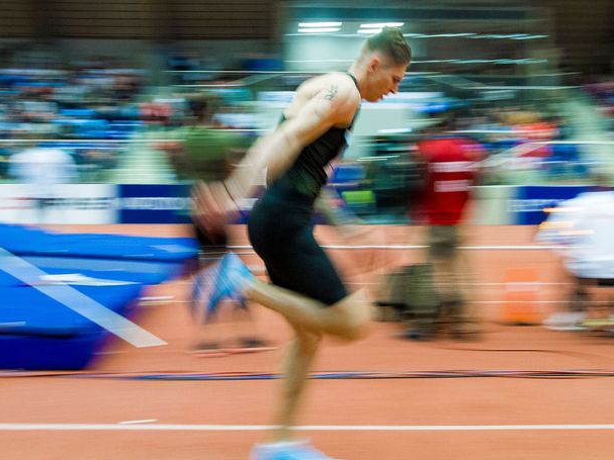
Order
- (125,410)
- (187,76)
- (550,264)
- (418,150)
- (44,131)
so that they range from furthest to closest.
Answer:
(187,76)
(44,131)
(550,264)
(418,150)
(125,410)

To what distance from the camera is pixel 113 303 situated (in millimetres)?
5772

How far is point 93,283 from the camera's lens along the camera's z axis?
6.07 m

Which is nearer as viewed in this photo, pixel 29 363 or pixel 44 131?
pixel 29 363

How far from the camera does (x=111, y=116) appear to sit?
17.7 meters

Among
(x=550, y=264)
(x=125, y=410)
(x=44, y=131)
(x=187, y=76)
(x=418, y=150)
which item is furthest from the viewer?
(x=187, y=76)

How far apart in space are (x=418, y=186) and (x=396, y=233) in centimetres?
393

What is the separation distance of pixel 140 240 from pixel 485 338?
11.7 feet

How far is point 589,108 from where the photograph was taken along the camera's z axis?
59.9ft

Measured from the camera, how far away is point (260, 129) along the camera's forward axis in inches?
565

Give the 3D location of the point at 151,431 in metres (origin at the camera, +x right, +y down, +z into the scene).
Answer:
(-0.82, 1.06, 4.12)

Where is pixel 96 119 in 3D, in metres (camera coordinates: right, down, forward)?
(-4.68, -2.45, 17.52)

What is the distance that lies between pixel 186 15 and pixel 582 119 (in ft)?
34.5

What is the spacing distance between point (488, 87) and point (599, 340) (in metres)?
11.8

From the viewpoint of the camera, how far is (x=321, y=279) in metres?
3.25

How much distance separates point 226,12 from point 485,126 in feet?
29.5

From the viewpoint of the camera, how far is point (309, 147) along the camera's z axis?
128 inches

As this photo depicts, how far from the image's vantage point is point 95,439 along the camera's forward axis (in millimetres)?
4013

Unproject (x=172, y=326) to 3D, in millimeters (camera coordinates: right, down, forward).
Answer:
(-1112, 794, 6505)

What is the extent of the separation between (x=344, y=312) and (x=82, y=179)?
33.7 feet

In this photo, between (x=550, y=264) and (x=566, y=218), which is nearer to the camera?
(x=566, y=218)

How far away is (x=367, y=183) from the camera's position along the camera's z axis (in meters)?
11.7

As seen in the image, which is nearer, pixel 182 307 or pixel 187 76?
pixel 182 307
